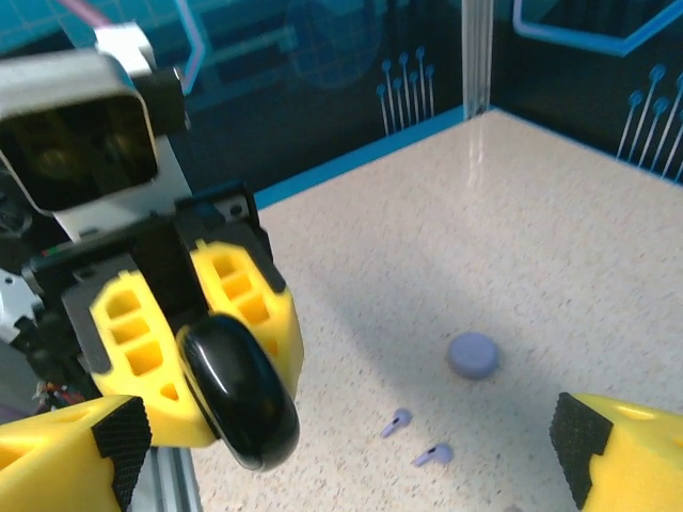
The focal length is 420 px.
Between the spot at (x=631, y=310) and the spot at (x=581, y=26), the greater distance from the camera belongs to the spot at (x=581, y=26).
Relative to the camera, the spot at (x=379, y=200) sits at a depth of 0.68 meters.
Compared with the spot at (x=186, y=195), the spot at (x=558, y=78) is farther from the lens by 0.52 meters.
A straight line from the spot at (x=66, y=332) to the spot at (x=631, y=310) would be 0.50 meters long.
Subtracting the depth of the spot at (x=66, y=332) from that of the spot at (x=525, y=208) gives 0.43 meters.
